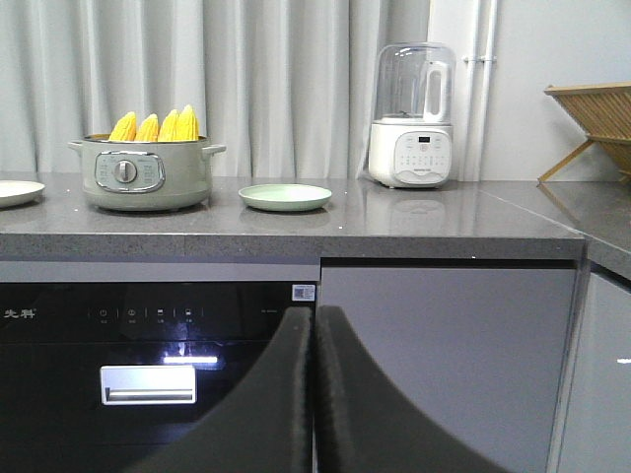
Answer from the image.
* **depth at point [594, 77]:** 1.5m
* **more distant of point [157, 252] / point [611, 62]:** Point [611, 62]
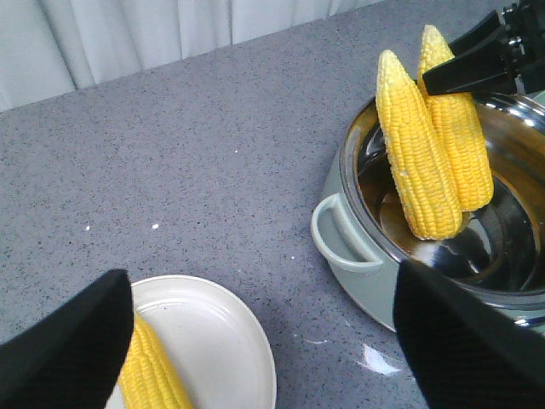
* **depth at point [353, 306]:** 0.4m
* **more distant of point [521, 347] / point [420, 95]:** Point [420, 95]
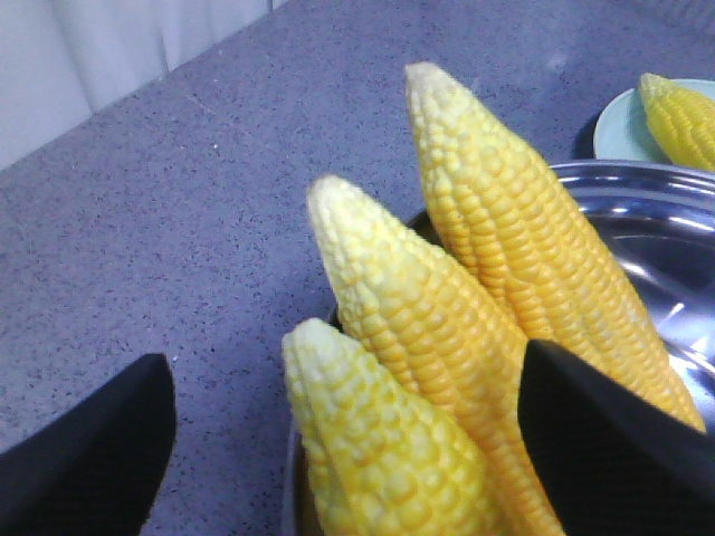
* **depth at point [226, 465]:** 0.3m
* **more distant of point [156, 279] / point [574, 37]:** Point [574, 37]
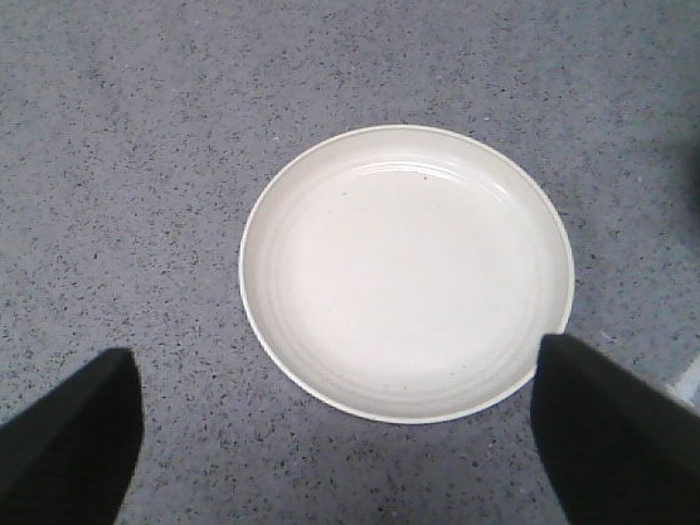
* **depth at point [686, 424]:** 0.1m
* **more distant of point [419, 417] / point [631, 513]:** Point [419, 417]
